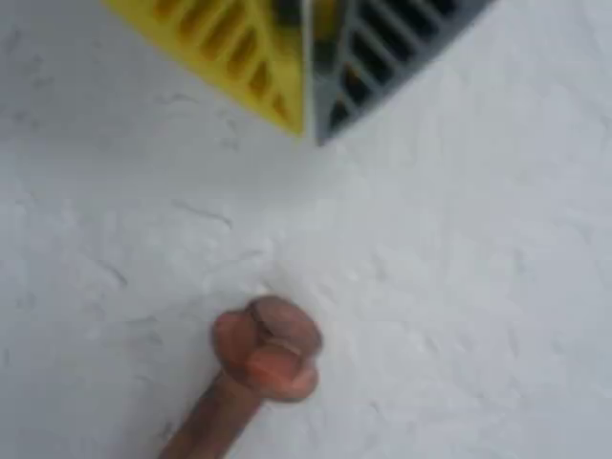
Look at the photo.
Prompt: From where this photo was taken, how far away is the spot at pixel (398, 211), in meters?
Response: 0.140

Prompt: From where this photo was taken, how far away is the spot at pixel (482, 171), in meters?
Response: 0.139

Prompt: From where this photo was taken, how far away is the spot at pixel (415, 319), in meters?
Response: 0.142

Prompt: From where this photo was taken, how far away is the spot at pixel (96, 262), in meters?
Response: 0.139

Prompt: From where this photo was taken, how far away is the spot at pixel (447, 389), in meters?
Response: 0.142

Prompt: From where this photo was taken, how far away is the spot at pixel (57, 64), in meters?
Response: 0.133

